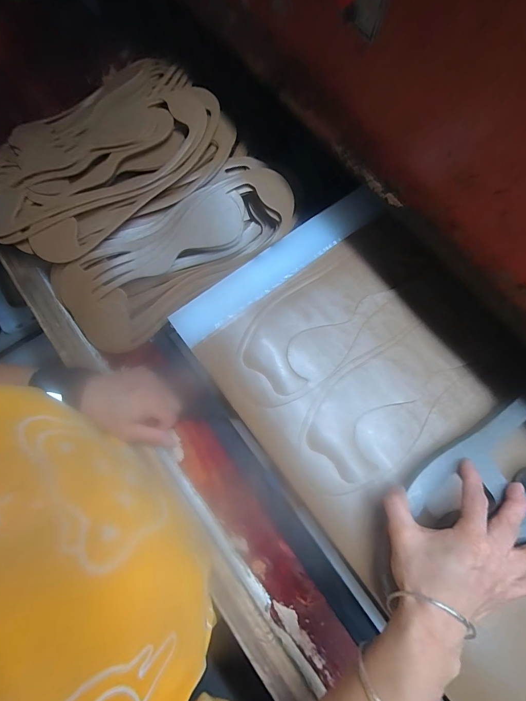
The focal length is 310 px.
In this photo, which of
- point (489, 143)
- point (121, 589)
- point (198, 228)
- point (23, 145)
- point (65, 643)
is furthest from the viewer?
point (23, 145)

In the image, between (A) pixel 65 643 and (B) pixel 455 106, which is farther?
(B) pixel 455 106

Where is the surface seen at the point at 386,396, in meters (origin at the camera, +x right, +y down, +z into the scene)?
(0.132, 0.049, 0.341)

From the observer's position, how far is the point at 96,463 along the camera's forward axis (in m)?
0.226

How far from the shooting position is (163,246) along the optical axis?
377 millimetres

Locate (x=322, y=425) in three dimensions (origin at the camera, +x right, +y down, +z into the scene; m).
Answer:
(0.062, 0.078, 0.329)

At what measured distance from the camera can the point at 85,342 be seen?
0.381 meters

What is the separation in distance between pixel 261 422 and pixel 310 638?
234 millimetres

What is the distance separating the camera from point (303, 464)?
0.326 metres

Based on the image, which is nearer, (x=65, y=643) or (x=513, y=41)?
(x=65, y=643)

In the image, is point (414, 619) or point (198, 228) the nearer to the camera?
point (414, 619)

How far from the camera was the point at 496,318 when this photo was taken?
13.00 inches

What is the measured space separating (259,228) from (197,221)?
0.086 metres

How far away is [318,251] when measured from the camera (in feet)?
1.256

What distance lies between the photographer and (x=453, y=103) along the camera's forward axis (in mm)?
254

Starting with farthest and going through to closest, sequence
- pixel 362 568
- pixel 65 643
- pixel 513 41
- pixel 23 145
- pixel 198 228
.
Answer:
pixel 23 145 → pixel 198 228 → pixel 362 568 → pixel 513 41 → pixel 65 643

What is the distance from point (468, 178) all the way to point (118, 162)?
1.262 feet

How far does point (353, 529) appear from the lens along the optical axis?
0.310 metres

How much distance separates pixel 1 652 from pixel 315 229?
42.1cm

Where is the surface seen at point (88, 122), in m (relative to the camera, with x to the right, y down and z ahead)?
(-0.244, -0.318, 0.432)

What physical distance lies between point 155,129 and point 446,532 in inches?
20.64

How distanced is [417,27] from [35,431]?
40.2cm

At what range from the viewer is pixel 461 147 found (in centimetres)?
26.5
